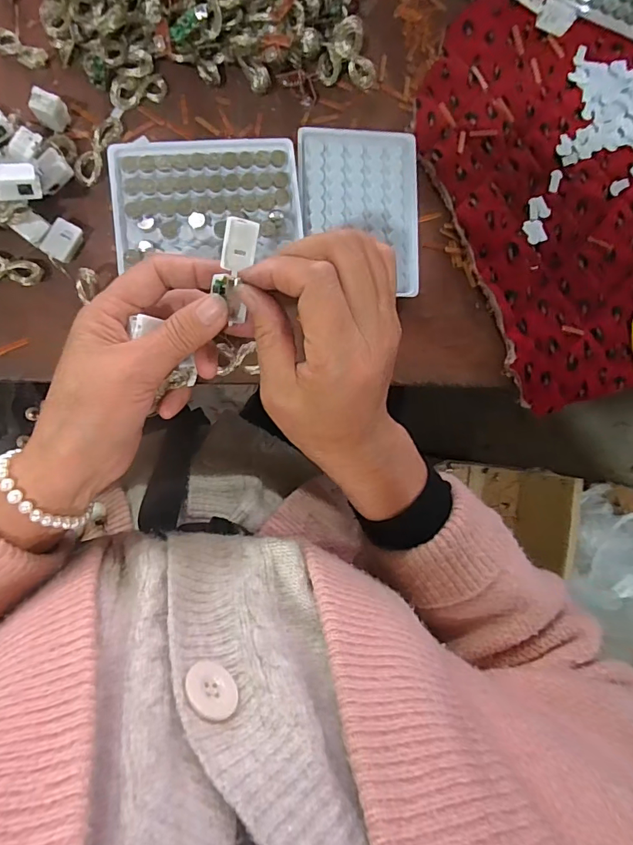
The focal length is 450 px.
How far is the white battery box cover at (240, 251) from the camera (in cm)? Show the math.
Endpoints: (244, 218), (234, 277)
Physical span ≈ 3.2 cm
Span in the image = sqrt((244 - 234)^2 + (277 - 218)^2) = 60 px
Depth = focal length * physical span / span in the image = 450 * 3.2 / 60 = 24.0 cm
